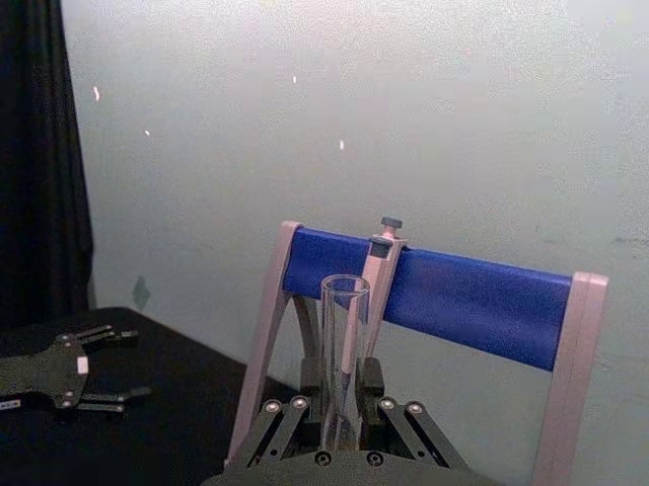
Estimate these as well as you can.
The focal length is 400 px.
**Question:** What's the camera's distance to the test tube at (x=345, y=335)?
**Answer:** The photo places the test tube at (x=345, y=335) at a depth of 136 mm.

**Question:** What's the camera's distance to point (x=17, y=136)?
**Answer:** The photo places point (x=17, y=136) at a depth of 848 mm.

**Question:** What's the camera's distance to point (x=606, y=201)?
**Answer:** The photo places point (x=606, y=201) at a depth of 352 mm.

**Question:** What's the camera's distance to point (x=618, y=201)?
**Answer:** The photo places point (x=618, y=201) at a depth of 348 mm.

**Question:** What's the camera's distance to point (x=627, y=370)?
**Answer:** The photo places point (x=627, y=370) at a depth of 362 mm.

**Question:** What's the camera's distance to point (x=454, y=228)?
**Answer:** The photo places point (x=454, y=228) at a depth of 438 mm.

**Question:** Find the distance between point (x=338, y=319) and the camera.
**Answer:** Along the camera's viewing axis, point (x=338, y=319) is 135 mm out.

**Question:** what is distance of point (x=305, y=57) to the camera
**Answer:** Relative to the camera, point (x=305, y=57) sits at a depth of 517 mm.

